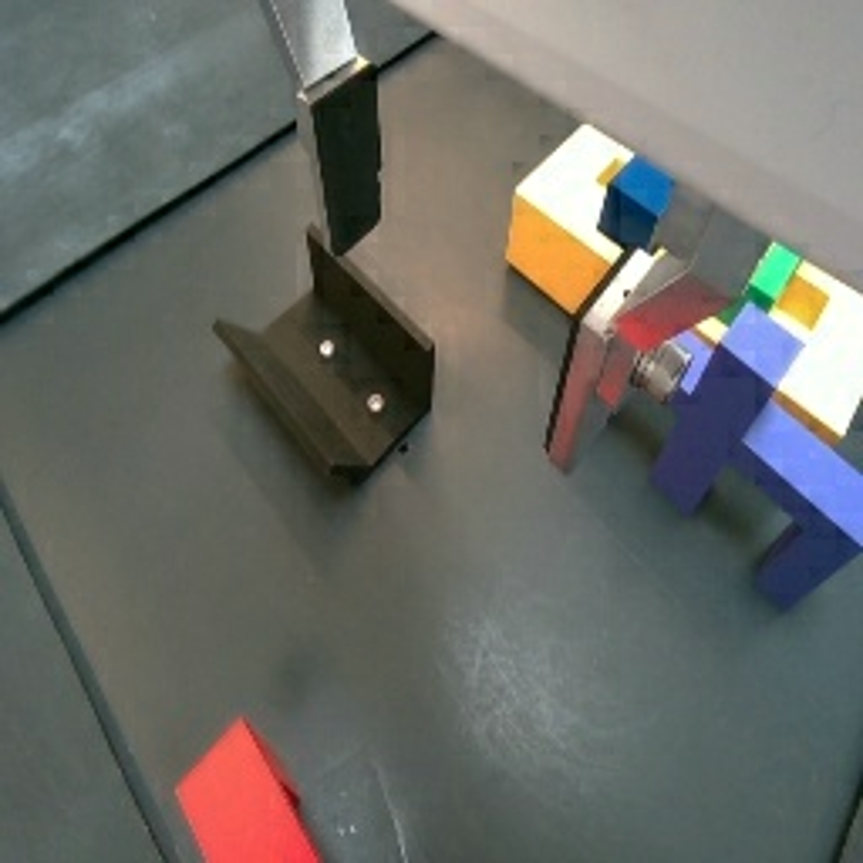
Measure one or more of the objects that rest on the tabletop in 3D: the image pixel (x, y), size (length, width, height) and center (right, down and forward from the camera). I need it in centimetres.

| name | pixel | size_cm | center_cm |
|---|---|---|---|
| black metal bracket | [348, 375] | [12.1, 8.7, 4.7] | [-7.0, -3.4, 34.5] |

